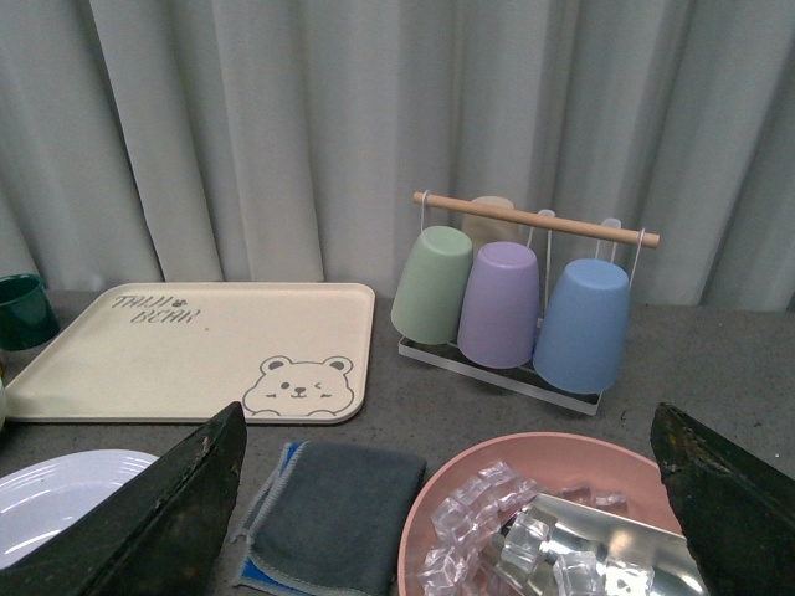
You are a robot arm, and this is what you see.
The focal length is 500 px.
Where in the image can you see the pink ice bowl?
Answer: x=559, y=460
to reach the cup rack at x=572, y=226 do the jaws go right? Return a boolean.
Answer: true
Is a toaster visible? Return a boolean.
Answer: false
